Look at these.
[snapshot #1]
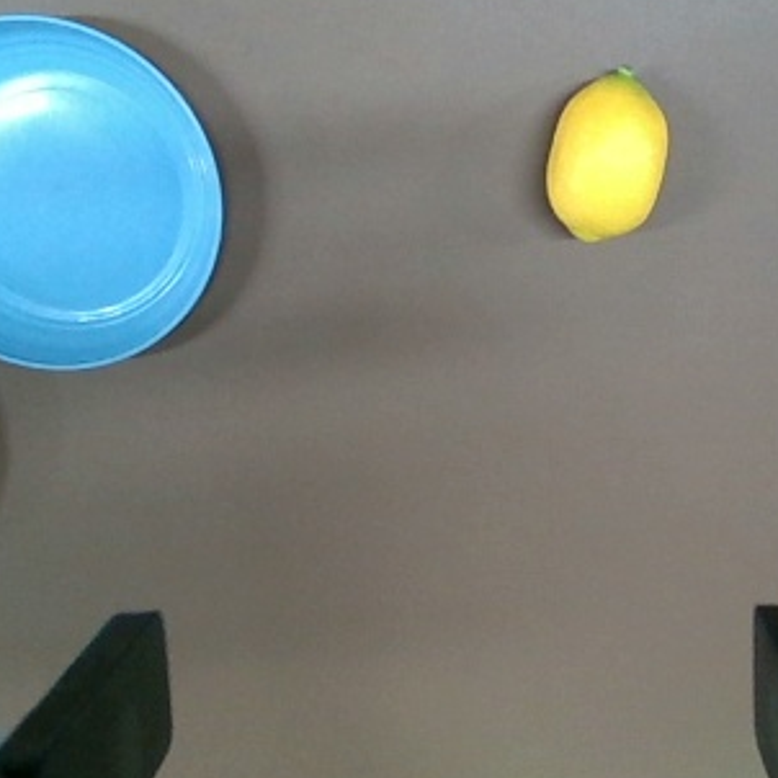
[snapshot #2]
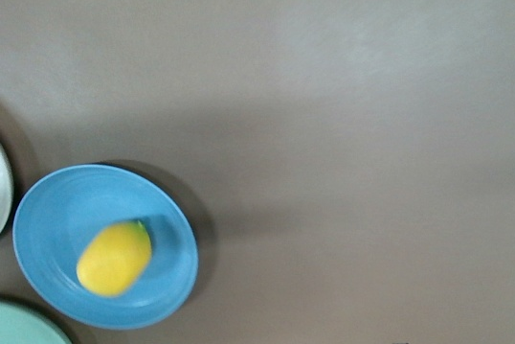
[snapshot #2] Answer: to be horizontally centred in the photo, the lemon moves right.
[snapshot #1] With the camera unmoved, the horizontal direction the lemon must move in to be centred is left.
